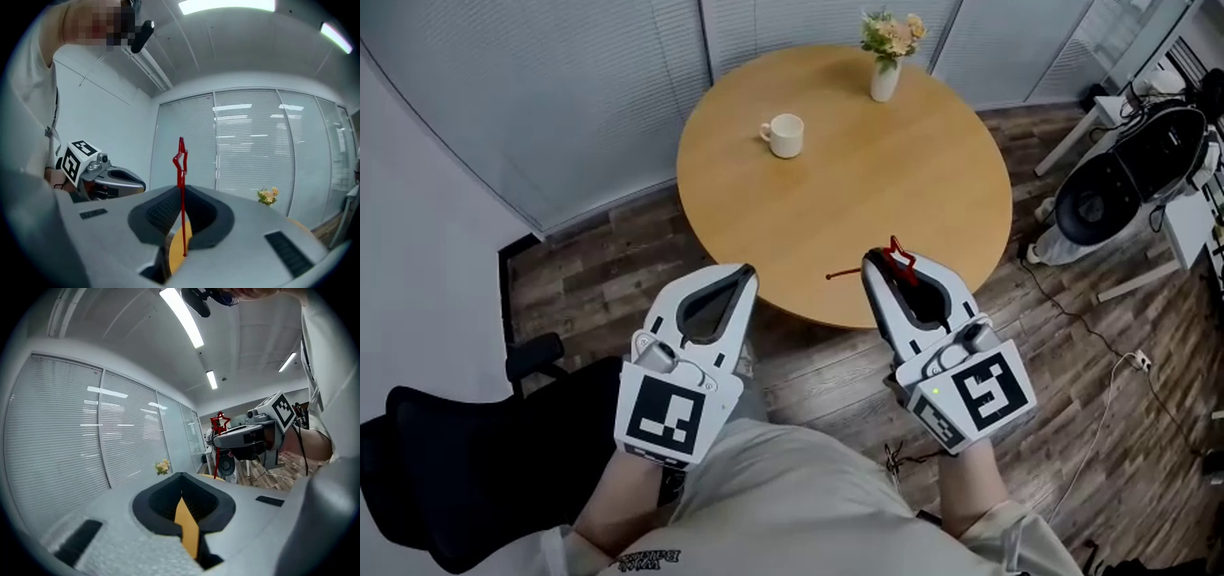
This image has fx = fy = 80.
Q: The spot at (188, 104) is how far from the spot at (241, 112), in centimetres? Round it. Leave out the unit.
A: 83
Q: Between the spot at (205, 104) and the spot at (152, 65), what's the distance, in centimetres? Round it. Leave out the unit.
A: 109
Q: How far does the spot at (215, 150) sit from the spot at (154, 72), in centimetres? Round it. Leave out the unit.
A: 166
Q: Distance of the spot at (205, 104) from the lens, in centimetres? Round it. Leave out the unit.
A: 122
